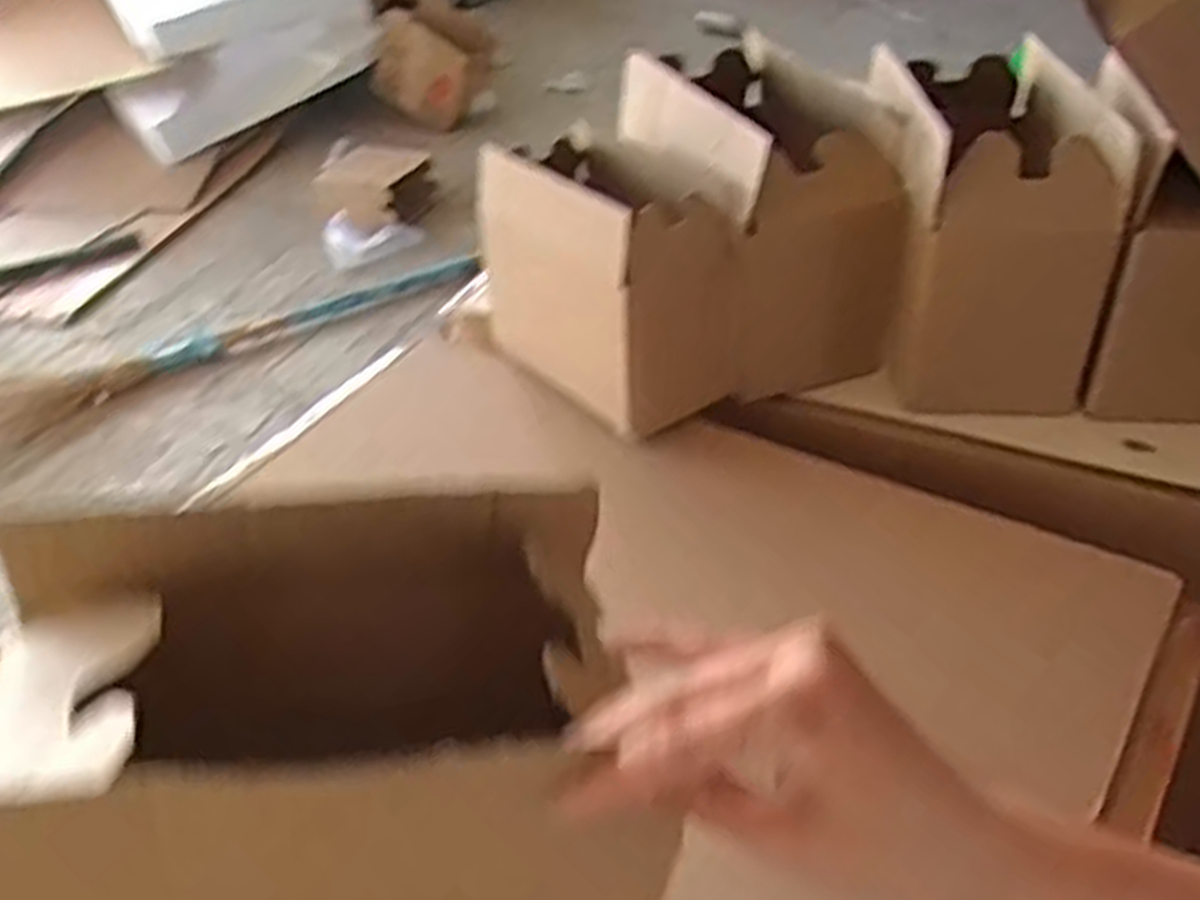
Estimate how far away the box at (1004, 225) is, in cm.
87.4
